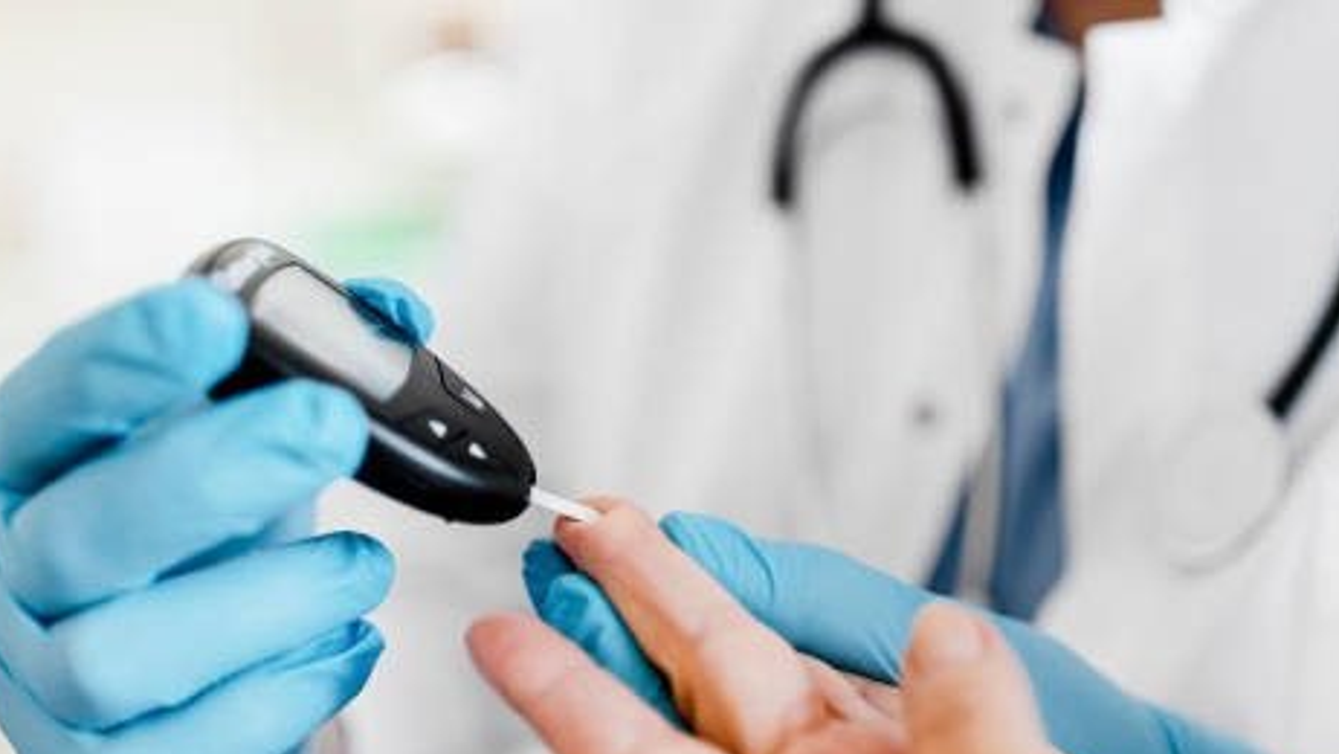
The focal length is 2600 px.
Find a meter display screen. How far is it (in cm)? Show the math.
Position in the image: (331, 332)
Opposite edges: (259, 285), (404, 384)
Span in pixels = sqrt((404 - 259)^2 + (384 - 285)^2) = 176 px
Actual span: about 3.7 cm
Depth = focal length * actual span / span in pixels = 2600 * 3.7 / 176 = 54.7 cm
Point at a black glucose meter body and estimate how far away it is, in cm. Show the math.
Position in the image: (386, 384)
Opposite edges: (210, 250), (523, 508)
Span in pixels = sqrt((523 - 210)^2 + (508 - 250)^2) = 406 px
Actual span: about 8.7 cm
Depth = focal length * actual span / span in pixels = 2600 * 8.7 / 406 = 55.7 cm
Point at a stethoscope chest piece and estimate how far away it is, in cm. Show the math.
Position in the image: (1218, 485)
Opposite edges: (1169, 561), (1265, 407)
Span in pixels = sqrt((1265 - 1169)^2 + (561 - 407)^2) = 181 px
Actual span: about 4.6 cm
Depth = focal length * actual span / span in pixels = 2600 * 4.6 / 181 = 66.1 cm
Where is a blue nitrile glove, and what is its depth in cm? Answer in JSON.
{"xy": [873, 642], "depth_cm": 59.0}
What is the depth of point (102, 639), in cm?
54.9
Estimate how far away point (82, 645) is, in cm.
54.8
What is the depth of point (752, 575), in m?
0.58
